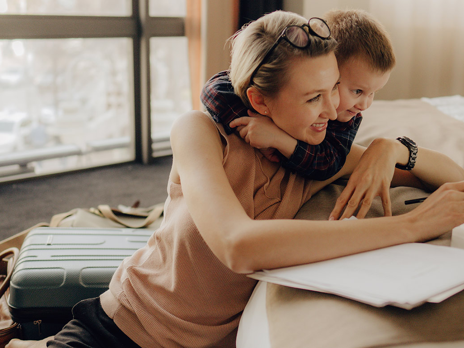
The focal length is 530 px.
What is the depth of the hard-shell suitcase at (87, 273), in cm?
122.8
